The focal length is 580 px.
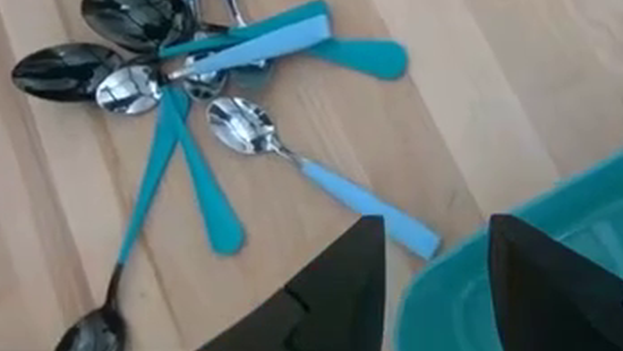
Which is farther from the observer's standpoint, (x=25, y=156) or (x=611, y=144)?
(x=25, y=156)

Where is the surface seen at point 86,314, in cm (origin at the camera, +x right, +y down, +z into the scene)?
(-13.6, 8.4, 37.9)

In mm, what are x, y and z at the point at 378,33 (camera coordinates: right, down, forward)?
(40, -84, 335)

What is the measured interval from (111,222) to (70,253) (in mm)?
34

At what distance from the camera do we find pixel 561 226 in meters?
0.286

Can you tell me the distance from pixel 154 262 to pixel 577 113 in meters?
0.260

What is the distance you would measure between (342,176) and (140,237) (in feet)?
0.435

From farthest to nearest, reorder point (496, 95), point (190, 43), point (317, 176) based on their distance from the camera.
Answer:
point (190, 43), point (317, 176), point (496, 95)

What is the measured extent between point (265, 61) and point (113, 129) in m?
0.113

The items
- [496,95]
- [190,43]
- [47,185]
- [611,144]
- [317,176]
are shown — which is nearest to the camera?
[611,144]

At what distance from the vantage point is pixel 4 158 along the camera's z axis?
0.410 meters

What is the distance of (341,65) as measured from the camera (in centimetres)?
34.0

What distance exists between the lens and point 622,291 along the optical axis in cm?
7.1

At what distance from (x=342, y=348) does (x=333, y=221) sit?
0.893 feet

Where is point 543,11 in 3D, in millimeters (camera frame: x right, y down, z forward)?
(129, -91, 305)

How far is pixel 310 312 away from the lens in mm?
69

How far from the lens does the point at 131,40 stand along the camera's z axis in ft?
1.178

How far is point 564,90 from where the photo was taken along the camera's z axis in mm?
298

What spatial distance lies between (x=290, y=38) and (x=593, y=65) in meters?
0.168

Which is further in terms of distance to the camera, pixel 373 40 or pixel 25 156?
pixel 25 156

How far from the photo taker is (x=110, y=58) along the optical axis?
375mm

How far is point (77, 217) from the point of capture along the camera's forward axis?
0.387m

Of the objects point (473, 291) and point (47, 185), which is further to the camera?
point (47, 185)
